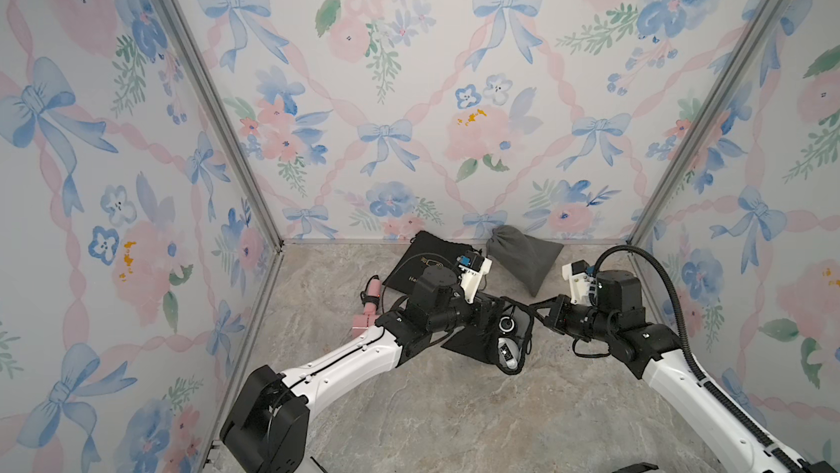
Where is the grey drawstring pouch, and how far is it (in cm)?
(506, 244), 112.7 cm
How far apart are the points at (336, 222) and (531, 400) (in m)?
0.79
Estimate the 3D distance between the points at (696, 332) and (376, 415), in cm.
85.1
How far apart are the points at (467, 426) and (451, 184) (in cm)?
66.3
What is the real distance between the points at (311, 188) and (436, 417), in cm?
73.5
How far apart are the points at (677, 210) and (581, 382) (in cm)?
56.9
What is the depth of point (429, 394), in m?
0.91
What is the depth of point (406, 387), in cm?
92.3
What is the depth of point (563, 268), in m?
0.75
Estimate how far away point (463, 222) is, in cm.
121.0
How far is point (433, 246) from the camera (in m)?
1.20
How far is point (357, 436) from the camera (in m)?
0.85
